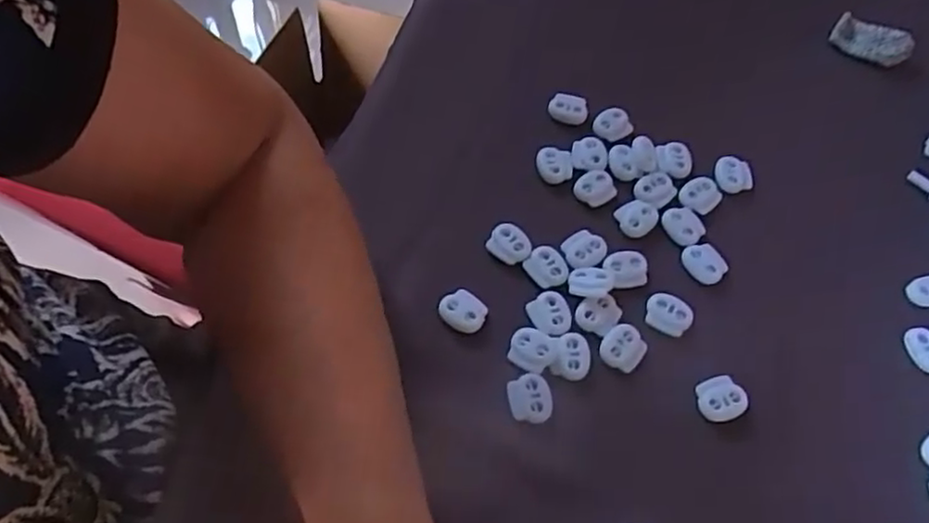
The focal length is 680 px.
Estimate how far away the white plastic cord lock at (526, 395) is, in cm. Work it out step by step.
Endpoints: (531, 373), (531, 424)
Real size: about 2.3 cm
Size in pixels = 424 - 373 = 51 px
Distance = focal length * real size / size in pixels = 680 * 2.3 / 51 = 30.7 cm
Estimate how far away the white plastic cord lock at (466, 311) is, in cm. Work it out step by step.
Endpoints: (441, 298), (482, 326)
Real size: about 2.4 cm
Size in pixels = sqrt((482 - 441)^2 + (326 - 298)^2) = 50 px
Distance = focal length * real size / size in pixels = 680 * 2.4 / 50 = 32.6 cm
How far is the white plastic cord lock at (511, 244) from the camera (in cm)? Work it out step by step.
Endpoints: (491, 230), (527, 258)
Real size: about 2.3 cm
Size in pixels = sqrt((527 - 491)^2 + (258 - 230)^2) = 46 px
Distance = focal length * real size / size in pixels = 680 * 2.3 / 46 = 34.0 cm
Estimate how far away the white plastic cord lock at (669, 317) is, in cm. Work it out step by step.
Endpoints: (646, 302), (690, 326)
Real size: about 2.4 cm
Size in pixels = sqrt((690 - 646)^2 + (326 - 302)^2) = 50 px
Distance = focal length * real size / size in pixels = 680 * 2.4 / 50 = 32.6 cm
